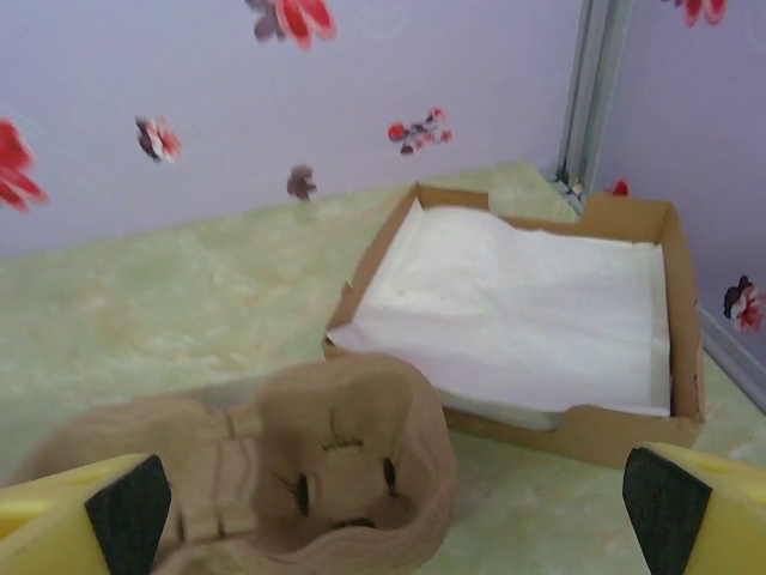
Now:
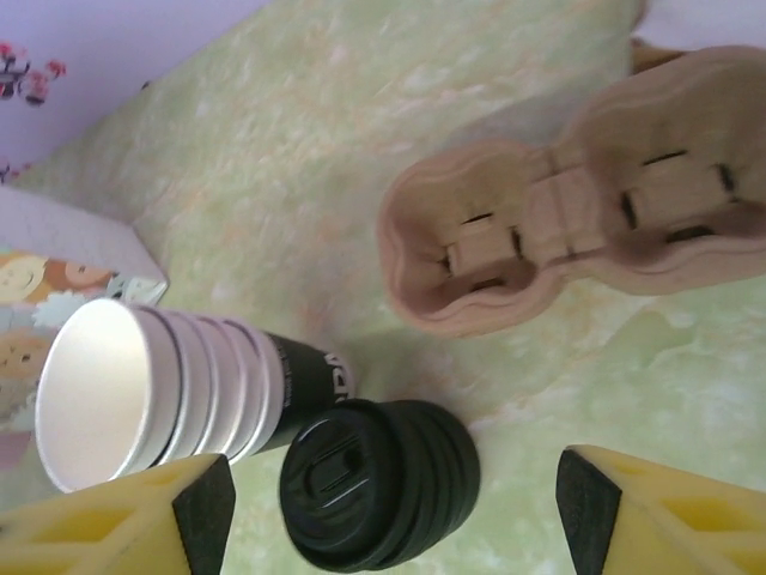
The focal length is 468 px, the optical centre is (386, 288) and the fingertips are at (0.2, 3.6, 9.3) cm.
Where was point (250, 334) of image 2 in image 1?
out of view
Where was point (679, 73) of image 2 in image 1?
[345, 367]
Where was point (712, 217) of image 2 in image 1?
[373, 509]
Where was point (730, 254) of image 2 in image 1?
[361, 545]
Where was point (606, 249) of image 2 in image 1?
[255, 531]
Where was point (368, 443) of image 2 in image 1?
out of view
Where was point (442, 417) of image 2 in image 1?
out of view
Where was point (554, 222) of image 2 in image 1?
[208, 492]
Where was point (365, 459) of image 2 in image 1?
out of view
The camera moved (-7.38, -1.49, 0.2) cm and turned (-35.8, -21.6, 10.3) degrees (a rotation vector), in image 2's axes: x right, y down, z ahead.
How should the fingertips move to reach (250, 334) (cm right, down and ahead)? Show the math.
Same point in image 1: out of view, so can't triangulate
Depth ~ 26.7 cm
Right of the camera = (x - centre x) * depth / focal length = (250 - 386) * 26.7 / 468 = -7.8 cm
Down from the camera = (y - centre y) * depth / focal length = (334 - 288) * 26.7 / 468 = 2.6 cm
Offset = (right, down, depth) - fingertips = (-7.8, 2.6, 26.7) - (0.2, 3.6, 9.3) = (-8.0, -1.0, 17.4) cm
Between the fingers? no
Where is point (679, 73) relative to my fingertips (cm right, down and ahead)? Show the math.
Same point in image 1: (345, 367)
Lens distortion: small
Without the rotation = (345, 367) rotated by (35.8, 21.6, -10.3) degrees = (523, 40)
Shift in x = 523 - 679 = -156 px
Pixels from centre = 523 - 386 = 137 px
Depth = (focal length * move right - pixels from centre * move ahead) / shift = (468 * (-7.38) - 137 * 0.2) / (-156) = (-3453.84 - 27.4) / (-156) = -3481.24 / (-156) = 22.3 cm
Right of the camera ~ 14.2 cm
Down from the camera ~ -10.4 cm
Offset = (right, down, depth) - fingertips = (14.2, -10.4, 22.3) - (0.2, 3.6, 9.3) = (14.0, -14.0, 13.0) cm
Between the fingers? no
